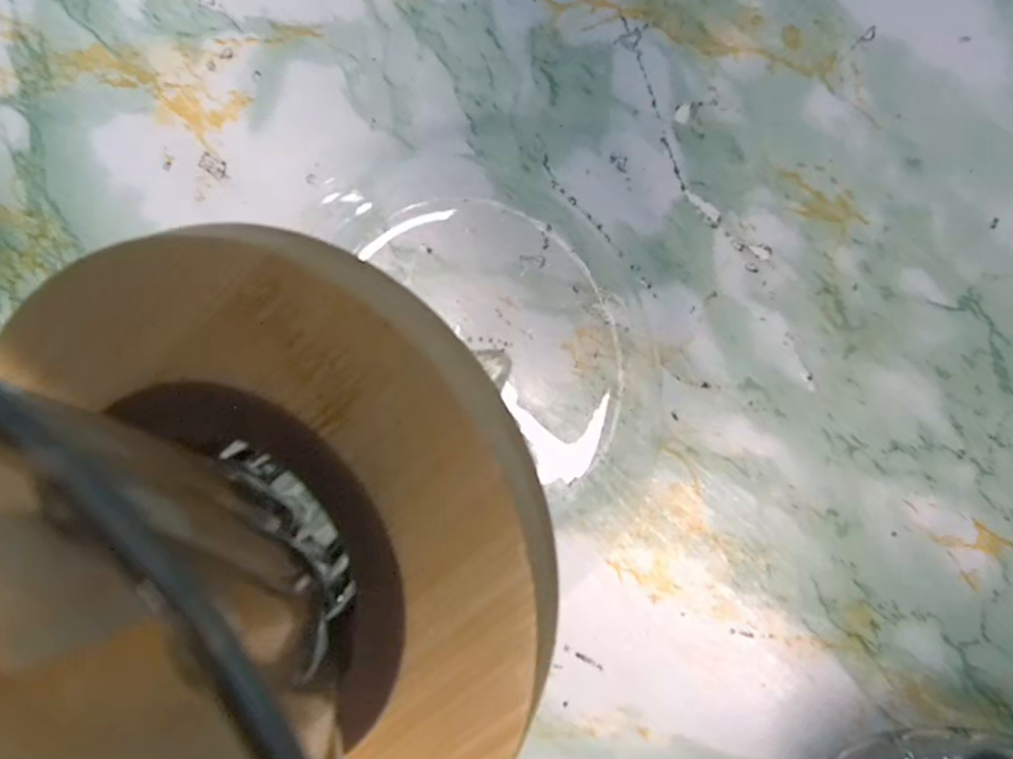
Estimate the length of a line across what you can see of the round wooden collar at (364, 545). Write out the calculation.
Physical span ≈ 8.8 cm
Edges: (137, 240), (518, 752)
Span in pixels = √((518 - 137)² + (752 - 240)²) = 638 px
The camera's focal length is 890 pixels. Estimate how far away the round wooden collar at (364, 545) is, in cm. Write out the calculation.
Distance = focal length × physical span / span in pixels = 890 × 8.8 / 638 = 12.3 cm
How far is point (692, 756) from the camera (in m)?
0.257
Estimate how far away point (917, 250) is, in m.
0.214
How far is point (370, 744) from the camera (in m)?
0.133
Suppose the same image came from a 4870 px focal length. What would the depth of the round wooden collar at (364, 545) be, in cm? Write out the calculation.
Distance = focal length × physical span / span in pixels = 4870 × 8.8 / 638 = 67.2 cm
